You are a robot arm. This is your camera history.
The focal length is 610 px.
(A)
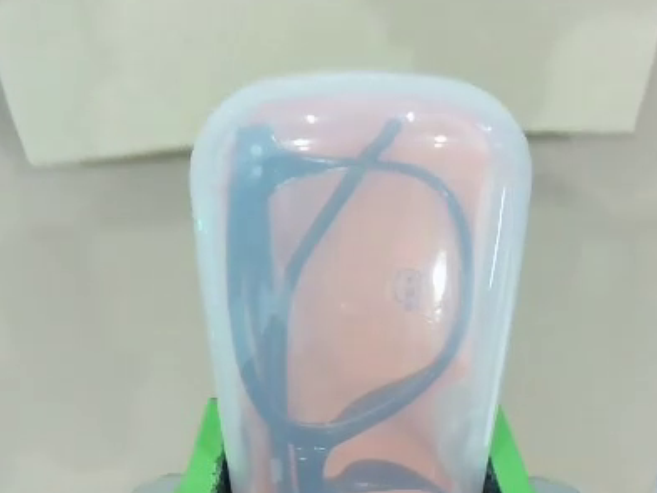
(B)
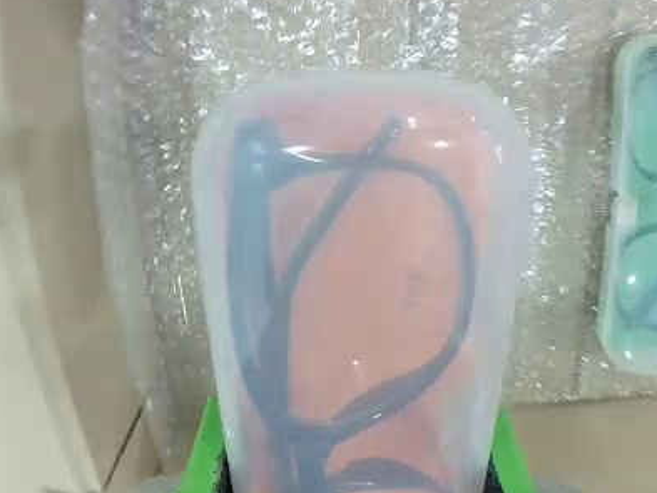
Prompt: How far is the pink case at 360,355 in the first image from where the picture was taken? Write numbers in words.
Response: four inches

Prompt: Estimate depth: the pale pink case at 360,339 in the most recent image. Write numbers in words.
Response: four inches

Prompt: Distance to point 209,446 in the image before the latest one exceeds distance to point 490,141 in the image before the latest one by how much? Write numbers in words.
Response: one inch

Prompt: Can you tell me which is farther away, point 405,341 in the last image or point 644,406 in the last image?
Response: point 644,406 in the last image

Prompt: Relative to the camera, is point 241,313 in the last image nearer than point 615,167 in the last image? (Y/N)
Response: Y

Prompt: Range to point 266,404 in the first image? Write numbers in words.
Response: four inches

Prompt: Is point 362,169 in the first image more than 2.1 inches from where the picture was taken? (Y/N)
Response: Y

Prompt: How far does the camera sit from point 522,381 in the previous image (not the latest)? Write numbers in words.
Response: fifteen inches

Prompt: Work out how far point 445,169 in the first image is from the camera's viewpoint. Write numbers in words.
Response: four inches

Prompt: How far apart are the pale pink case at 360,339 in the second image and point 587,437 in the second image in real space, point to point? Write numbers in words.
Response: nine inches

